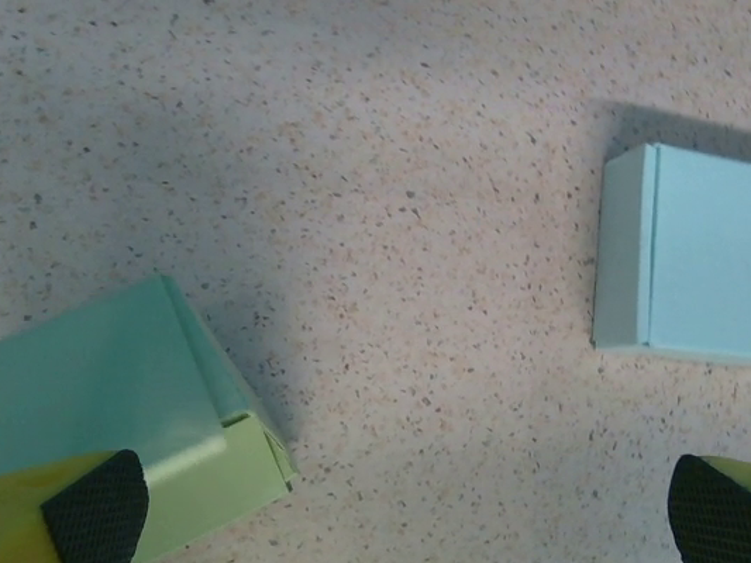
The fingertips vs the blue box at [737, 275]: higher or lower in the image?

lower

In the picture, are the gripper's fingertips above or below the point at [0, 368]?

below

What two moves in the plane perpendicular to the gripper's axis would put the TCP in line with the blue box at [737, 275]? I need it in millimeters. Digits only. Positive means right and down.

[+170, +52]

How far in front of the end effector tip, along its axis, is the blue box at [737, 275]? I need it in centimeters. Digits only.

18.7

